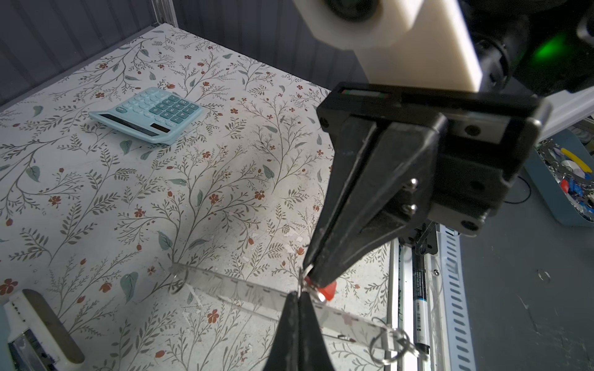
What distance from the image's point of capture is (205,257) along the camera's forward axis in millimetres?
303

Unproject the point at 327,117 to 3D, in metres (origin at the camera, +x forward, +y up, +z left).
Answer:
(0.132, 0.040, -0.019)

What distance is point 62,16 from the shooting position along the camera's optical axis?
41.8 cm

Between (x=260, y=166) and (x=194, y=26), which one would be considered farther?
(x=194, y=26)

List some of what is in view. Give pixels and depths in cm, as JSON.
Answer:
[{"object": "calculator", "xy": [147, 115], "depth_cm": 38.1}]

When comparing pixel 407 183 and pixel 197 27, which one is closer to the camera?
pixel 407 183

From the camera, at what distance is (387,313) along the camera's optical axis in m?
0.32

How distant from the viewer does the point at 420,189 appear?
0.351 feet

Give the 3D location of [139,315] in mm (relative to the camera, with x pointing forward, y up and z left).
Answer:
(254, -149, 193)

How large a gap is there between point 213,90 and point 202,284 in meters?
0.40

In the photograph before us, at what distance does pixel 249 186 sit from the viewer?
14.87 inches

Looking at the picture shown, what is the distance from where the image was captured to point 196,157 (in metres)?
0.39

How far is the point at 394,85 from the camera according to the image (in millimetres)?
111

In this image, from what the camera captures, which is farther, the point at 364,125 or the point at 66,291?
the point at 66,291

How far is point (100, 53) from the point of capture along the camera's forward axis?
1.603ft

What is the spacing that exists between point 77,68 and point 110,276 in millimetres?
451

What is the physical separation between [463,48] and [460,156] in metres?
0.04

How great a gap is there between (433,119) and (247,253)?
29.0cm
